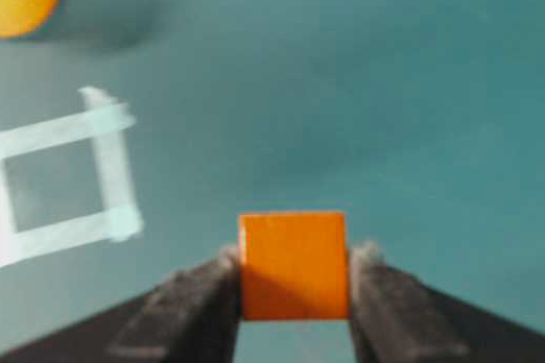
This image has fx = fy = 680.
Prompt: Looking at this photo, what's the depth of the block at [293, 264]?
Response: It's roughly 15.2 cm from the lens.

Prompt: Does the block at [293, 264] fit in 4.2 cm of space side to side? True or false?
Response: True

